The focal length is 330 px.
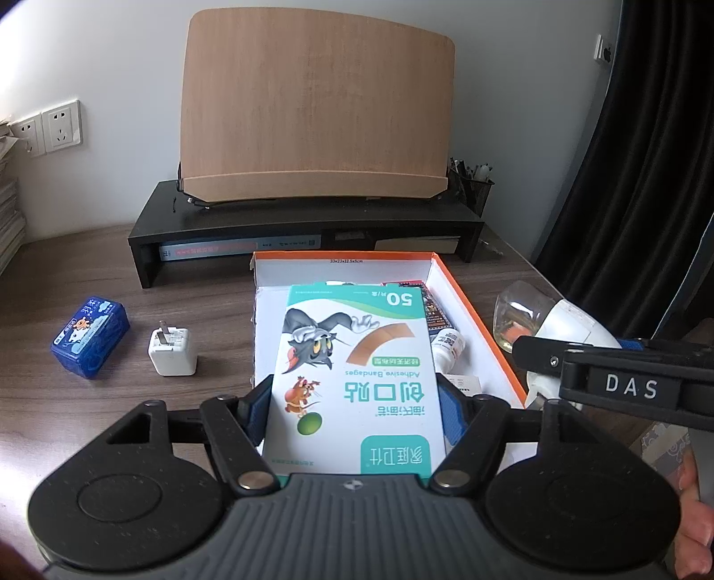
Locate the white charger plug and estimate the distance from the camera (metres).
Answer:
(172, 350), 0.259 metres

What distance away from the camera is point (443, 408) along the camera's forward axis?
12.0cm

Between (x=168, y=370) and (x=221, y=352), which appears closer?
(x=168, y=370)

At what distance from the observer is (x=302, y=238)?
0.46 metres

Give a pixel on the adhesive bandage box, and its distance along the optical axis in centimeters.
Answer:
(362, 370), 13.2 centimeters

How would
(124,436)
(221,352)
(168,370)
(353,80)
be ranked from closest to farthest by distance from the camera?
(124,436) < (168,370) < (221,352) < (353,80)

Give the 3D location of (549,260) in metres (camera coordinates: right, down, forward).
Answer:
(0.551, -0.125, 0.823)

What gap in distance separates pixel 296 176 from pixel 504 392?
13.87 inches

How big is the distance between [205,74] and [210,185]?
0.502ft

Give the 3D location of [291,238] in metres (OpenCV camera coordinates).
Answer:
(-0.090, -0.094, 0.457)

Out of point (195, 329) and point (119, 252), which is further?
point (119, 252)

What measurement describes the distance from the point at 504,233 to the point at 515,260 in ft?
0.98

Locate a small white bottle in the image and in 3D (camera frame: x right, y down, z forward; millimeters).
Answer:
(449,346), at (91, 41, 314)

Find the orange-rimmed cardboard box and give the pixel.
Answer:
(478, 312)

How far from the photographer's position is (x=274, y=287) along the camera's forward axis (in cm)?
39.7

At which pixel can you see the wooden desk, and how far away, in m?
(82, 409), 0.228 m

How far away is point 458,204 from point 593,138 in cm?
50.8

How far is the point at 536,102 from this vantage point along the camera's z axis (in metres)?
0.57

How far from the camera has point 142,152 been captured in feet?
1.42

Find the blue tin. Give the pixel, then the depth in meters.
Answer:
(89, 337), 0.255 meters

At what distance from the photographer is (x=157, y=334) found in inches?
10.34

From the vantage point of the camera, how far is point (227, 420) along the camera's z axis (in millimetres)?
84

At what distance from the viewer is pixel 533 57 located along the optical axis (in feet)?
1.62
